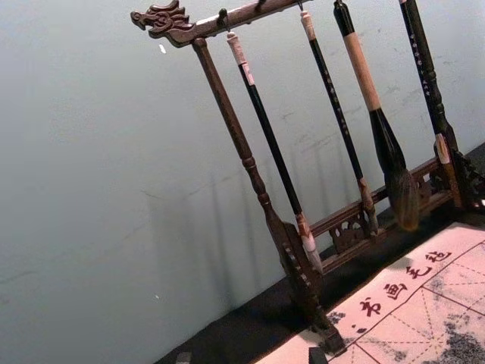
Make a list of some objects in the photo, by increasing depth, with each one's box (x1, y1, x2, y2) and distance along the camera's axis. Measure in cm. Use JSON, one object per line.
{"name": "white calligraphy mat", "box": [257, 223, 485, 364], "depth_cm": 22.3}
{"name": "calligraphy brush", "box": [333, 0, 419, 231], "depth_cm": 26.3}
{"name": "calligraphy brush", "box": [226, 24, 323, 274], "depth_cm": 26.5}
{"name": "calligraphy brush", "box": [399, 0, 458, 150], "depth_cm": 27.7}
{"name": "wooden brush stand", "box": [131, 0, 485, 355], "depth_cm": 30.0}

